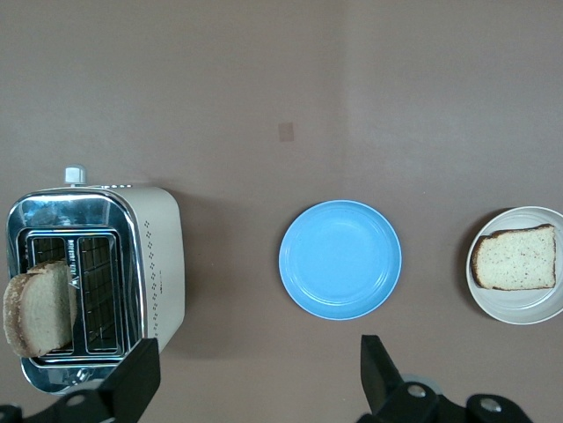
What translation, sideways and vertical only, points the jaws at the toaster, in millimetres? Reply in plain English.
180 mm to the left and 22 mm up, then it's aligned.

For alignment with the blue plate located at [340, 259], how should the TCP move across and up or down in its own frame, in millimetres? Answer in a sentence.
The gripper should go 103 mm to the right and 46 mm down.

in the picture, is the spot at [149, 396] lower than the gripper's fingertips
Yes.

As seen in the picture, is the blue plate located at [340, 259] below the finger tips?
No.

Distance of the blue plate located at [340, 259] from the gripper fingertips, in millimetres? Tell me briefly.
It's 415 mm.

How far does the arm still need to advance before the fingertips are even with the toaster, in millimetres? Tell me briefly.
Roughly 222 mm ahead of the tips.

